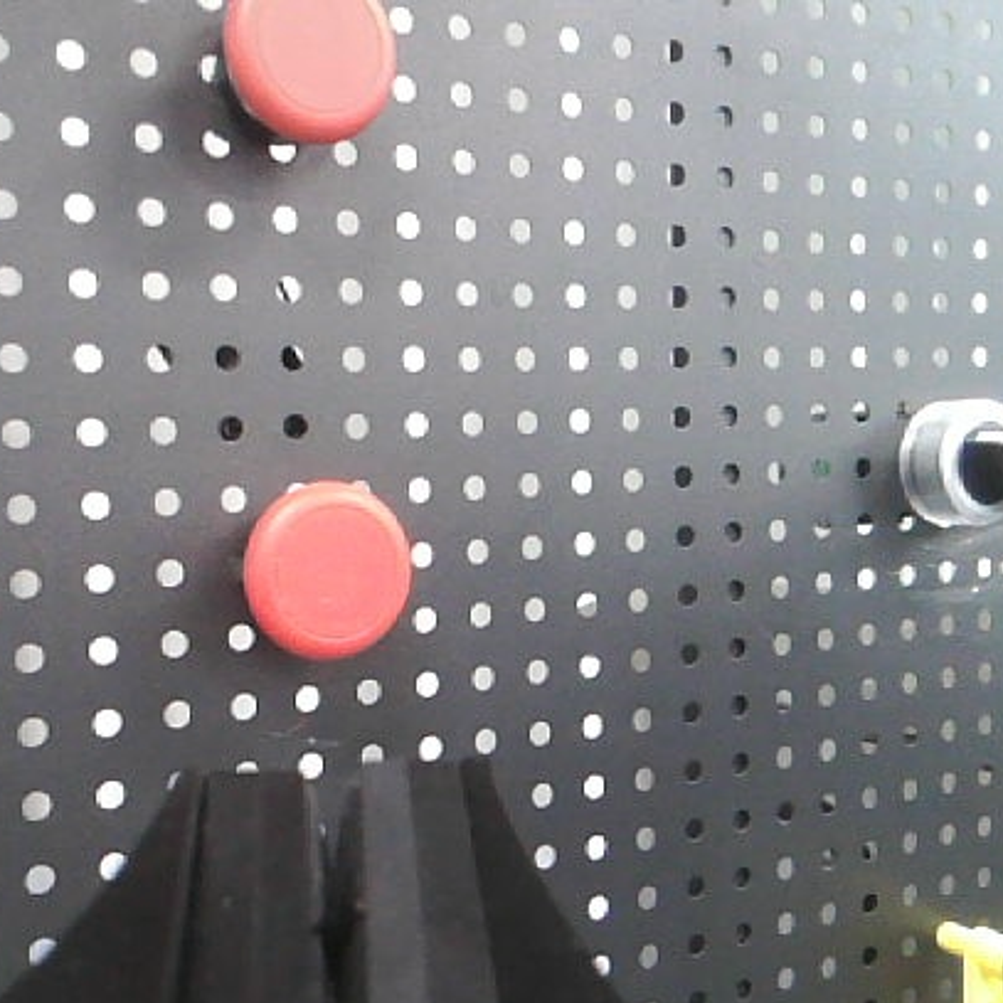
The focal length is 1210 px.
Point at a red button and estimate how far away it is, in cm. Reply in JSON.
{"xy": [326, 565], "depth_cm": 26.1}
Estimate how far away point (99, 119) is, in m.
0.257
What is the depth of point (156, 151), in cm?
26.2
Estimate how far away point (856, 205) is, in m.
0.346
